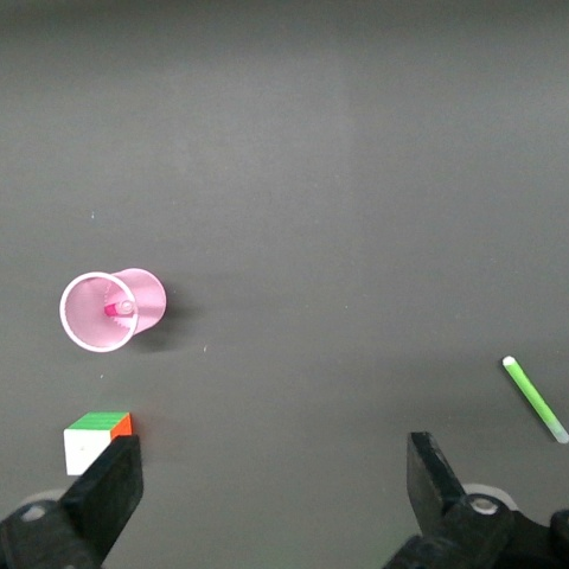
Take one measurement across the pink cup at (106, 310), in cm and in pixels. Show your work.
Real size ≈ 12.0 cm
Edges: (61, 315), (164, 305)
Apparent size = √((164 − 61)² + (315 − 305)²) = 103 px
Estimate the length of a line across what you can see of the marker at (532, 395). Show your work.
Real size ≈ 13.8 cm
Edges: (505, 357), (566, 443)
Apparent size = √((566 − 505)² + (443 − 357)²) = 105 px
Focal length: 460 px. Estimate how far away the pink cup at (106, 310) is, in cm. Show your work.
Distance = focal length × real size ÷ apparent size = 460 × 12.0 ÷ 103 = 53.6 cm
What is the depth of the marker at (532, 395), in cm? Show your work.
Distance = focal length × real size ÷ apparent size = 460 × 13.8 ÷ 105 = 60.5 cm
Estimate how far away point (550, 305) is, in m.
0.566
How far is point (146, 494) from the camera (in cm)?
63.8
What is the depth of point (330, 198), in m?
0.569
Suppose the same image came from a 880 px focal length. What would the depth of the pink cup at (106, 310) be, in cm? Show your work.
Distance = focal length × real size ÷ apparent size = 880 × 12.0 ÷ 103 = 102.5 cm
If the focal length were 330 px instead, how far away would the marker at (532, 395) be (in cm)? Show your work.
Distance = focal length × real size ÷ apparent size = 330 × 13.8 ÷ 105 = 43.4 cm
